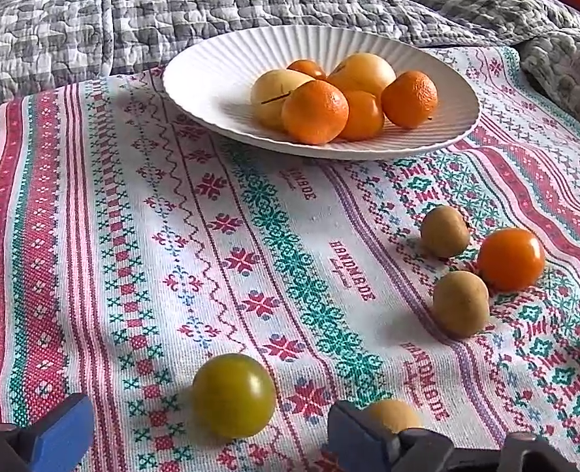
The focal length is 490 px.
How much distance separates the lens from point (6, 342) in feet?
0.600

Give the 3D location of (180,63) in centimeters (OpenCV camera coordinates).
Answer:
(-7.3, -12.3, 32.2)

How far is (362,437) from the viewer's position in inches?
4.53

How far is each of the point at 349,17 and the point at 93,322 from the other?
14.68 inches

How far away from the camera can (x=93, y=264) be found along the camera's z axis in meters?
0.215

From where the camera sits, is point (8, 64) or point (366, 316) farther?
point (8, 64)

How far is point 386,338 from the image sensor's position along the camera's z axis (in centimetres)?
20.0

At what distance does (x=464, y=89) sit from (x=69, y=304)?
283 mm

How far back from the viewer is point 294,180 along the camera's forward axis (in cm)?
27.1

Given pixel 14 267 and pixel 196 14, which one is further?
pixel 196 14

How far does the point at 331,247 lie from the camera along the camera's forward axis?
0.798ft

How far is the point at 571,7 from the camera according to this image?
1.755 ft

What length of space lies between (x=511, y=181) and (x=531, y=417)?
0.164m

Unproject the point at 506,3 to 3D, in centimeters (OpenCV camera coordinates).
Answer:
(25.7, -26.9, 47.6)

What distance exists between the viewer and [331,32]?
38.8 cm

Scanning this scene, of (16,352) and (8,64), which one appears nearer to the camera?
(16,352)

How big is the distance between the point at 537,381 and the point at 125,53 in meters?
0.381
